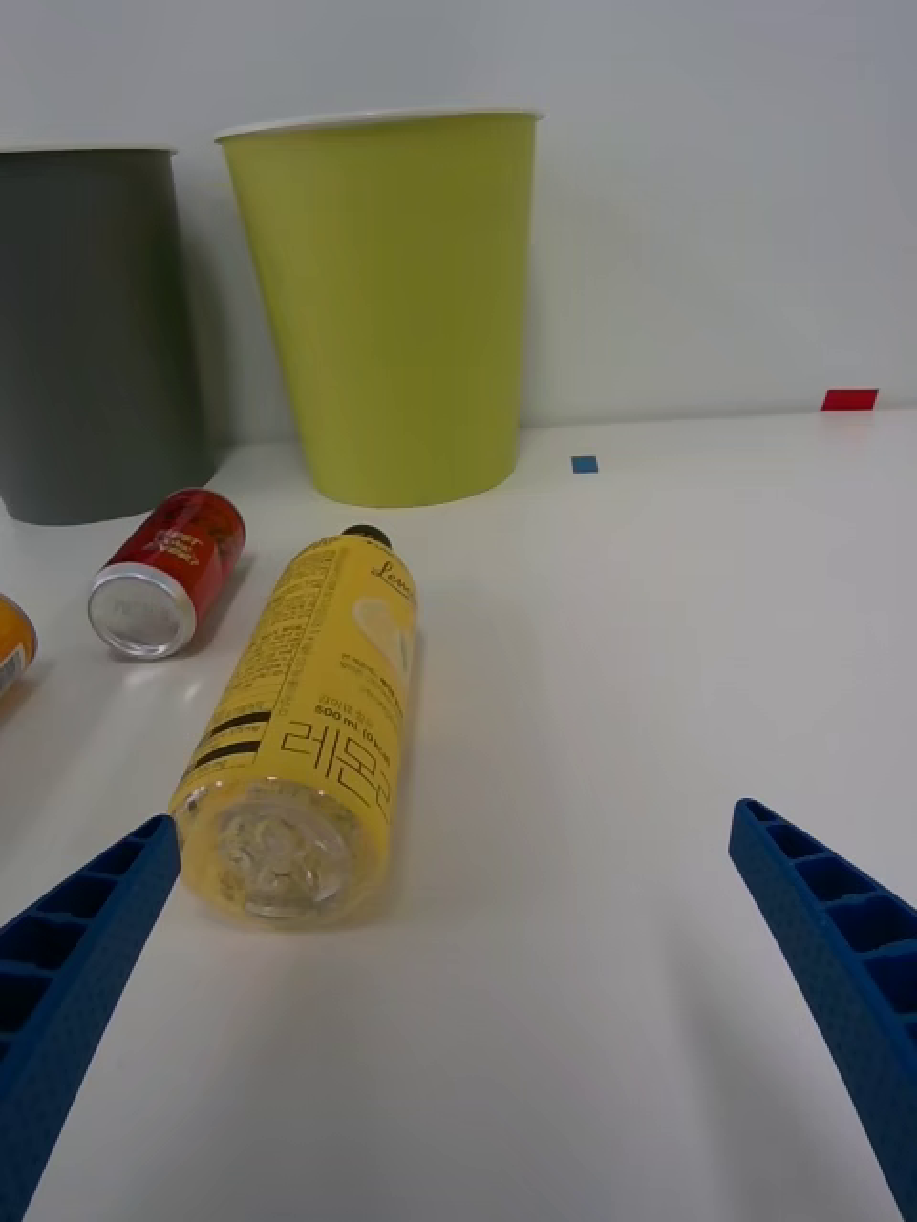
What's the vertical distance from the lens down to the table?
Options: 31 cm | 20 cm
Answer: 20 cm
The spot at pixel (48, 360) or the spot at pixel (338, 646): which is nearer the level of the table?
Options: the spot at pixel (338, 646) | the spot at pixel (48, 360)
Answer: the spot at pixel (338, 646)
